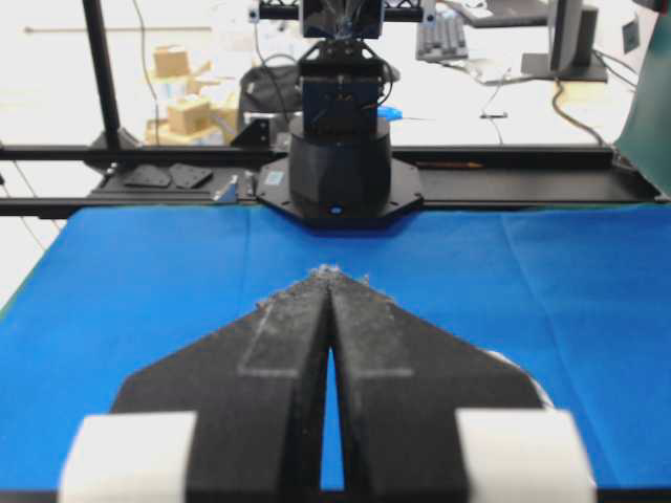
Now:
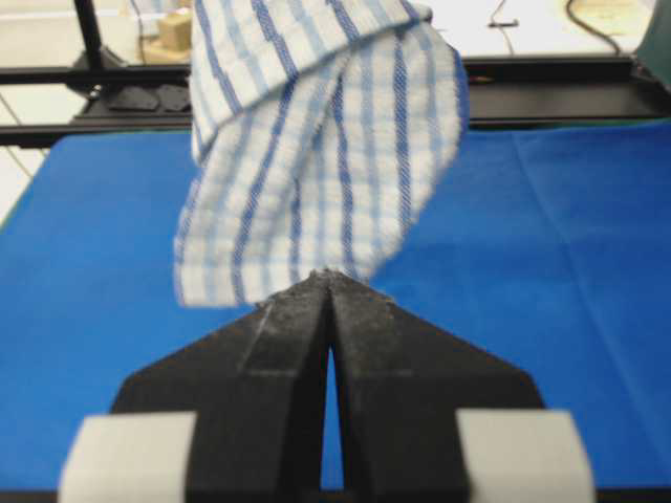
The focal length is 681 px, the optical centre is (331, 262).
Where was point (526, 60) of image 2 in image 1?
[514, 148]
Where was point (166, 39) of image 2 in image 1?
[174, 123]
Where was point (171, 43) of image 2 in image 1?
[179, 127]
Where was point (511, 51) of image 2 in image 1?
[500, 141]
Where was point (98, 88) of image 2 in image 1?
[114, 165]
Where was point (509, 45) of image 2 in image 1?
[498, 135]
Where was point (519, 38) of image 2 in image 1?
[508, 129]
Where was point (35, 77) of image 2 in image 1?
[55, 154]
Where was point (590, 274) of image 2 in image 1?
[572, 343]
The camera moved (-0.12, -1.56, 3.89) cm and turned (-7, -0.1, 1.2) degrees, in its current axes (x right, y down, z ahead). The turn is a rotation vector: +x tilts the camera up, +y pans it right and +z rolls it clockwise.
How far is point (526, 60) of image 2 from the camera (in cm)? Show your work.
Same point in image 1: (514, 148)
Lens distortion: small
Corrected for the turn = (514, 148) rotated by (7, 0.1, -1.2) degrees = (517, 56)
Parallax in x = 517 - 526 = -9 px, too small to triangulate
Estimated depth ~ 86.4 cm
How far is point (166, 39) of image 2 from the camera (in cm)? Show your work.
Same point in image 1: (174, 123)
Lens distortion: small
Corrected for the turn = (174, 123) rotated by (7, 0.1, -1.2) degrees = (166, 37)
Parallax in y = 37 - 39 = -2 px, too small to triangulate
Estimated depth ~ 290.8 cm
